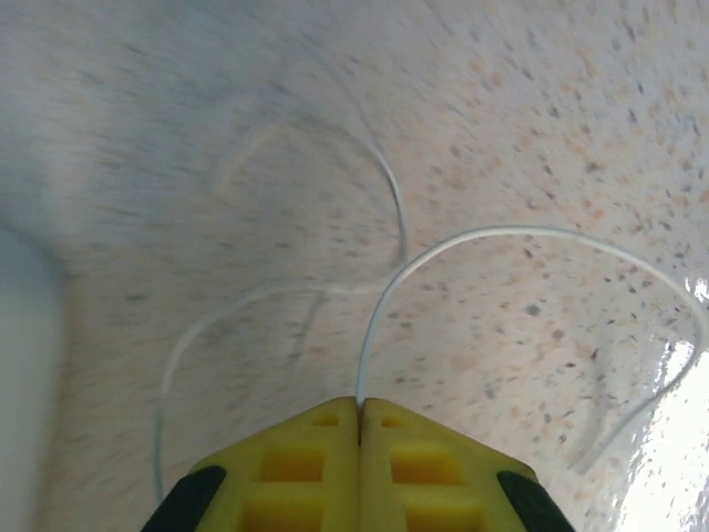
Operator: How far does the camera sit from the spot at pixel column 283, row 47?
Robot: I'd estimate 17.1 centimetres.
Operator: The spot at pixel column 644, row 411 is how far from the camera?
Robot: It's about 12.3 centimetres away.
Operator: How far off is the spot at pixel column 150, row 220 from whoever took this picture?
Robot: 17.1 centimetres.
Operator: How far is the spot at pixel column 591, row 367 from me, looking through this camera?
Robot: The spot at pixel column 591, row 367 sits about 12.8 centimetres away.
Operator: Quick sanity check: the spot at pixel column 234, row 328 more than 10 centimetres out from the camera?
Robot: yes
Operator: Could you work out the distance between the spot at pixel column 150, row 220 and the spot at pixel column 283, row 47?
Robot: About 8.7 centimetres apart.
